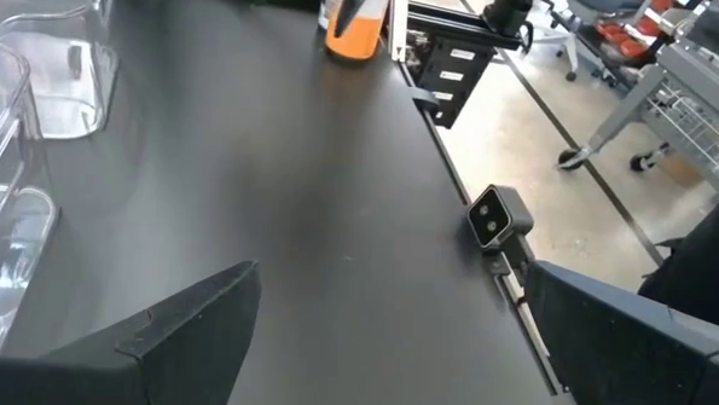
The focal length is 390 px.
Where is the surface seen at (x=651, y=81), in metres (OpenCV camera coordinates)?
(1.314, -0.543, 1.755)

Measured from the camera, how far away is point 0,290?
0.750 feet

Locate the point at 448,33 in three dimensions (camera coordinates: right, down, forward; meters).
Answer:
(0.153, -0.289, 0.675)

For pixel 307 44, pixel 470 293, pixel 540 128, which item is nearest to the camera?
pixel 470 293

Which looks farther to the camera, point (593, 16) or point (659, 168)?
point (593, 16)

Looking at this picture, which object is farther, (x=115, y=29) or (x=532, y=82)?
(x=532, y=82)

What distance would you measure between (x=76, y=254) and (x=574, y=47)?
12.368 ft

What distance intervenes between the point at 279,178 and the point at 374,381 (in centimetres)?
18.7

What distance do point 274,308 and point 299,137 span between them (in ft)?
0.61

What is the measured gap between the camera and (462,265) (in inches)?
13.38

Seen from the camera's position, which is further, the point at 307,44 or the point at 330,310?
the point at 307,44

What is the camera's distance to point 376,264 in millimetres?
317

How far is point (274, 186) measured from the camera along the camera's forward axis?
0.34 m

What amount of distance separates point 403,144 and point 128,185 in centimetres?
26.5

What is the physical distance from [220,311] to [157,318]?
1.4cm

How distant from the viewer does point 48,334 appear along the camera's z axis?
0.22 meters

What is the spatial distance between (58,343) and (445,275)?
26.8 centimetres

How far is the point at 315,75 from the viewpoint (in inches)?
18.64

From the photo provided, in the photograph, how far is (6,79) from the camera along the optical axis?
19.6 centimetres

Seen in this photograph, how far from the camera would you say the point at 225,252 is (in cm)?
28.8

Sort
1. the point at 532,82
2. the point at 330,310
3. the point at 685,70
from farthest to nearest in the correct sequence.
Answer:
the point at 532,82
the point at 685,70
the point at 330,310

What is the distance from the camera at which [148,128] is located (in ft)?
1.14

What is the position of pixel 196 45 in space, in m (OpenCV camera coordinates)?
(-0.185, -0.178, 0.447)
